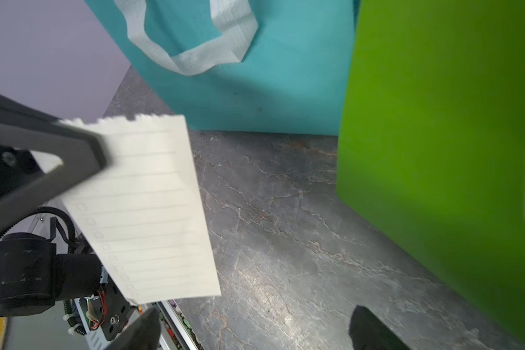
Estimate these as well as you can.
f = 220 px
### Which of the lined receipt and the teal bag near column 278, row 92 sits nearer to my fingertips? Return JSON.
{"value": "lined receipt"}

